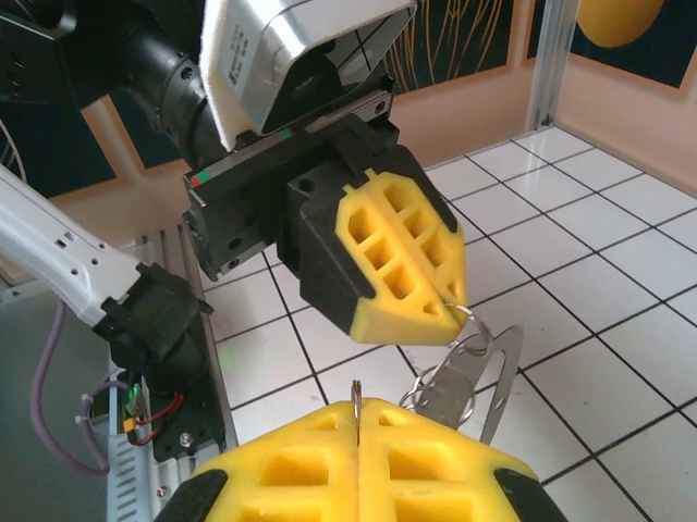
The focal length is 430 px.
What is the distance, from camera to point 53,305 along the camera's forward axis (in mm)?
623

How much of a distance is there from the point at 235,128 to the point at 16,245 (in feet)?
1.047

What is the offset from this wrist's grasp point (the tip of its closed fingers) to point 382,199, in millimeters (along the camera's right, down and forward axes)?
(10, -58, 59)

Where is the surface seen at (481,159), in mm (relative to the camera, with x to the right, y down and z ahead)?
(239, -190, 766)

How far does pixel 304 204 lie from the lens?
0.471 ft

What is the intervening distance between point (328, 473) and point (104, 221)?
2.407ft

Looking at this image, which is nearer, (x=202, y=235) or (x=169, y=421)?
(x=202, y=235)

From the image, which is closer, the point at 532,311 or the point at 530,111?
the point at 532,311

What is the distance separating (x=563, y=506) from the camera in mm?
360

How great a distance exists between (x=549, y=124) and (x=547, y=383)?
0.637 m

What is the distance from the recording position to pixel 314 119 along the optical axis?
16.1 centimetres

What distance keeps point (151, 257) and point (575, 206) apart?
655 mm

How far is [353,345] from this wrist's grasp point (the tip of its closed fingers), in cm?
41.8

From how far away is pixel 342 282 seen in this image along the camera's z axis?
14.4 cm

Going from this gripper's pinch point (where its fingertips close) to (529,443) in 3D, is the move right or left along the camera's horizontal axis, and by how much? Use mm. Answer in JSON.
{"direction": "right", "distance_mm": 168}

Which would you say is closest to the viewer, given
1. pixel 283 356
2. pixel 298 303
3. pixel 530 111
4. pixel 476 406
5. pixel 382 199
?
pixel 382 199

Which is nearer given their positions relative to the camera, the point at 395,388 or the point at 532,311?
the point at 395,388

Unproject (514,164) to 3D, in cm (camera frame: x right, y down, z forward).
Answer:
(28.8, -17.5, 74.2)

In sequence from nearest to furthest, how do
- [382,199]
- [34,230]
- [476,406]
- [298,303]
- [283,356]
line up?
[382,199], [34,230], [476,406], [283,356], [298,303]

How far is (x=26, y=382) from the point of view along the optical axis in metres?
0.526

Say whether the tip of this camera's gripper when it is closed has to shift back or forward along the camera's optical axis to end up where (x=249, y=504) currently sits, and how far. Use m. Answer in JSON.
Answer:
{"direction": "back", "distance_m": 0.035}

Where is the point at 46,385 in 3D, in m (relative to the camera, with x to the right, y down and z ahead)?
(-0.371, 0.148, 0.524)

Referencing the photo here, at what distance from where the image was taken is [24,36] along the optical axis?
0.587ft

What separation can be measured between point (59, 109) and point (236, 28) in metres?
0.596

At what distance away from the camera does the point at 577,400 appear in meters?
0.425

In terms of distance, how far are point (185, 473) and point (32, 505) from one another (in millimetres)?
153

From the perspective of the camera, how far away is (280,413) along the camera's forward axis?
0.454 metres
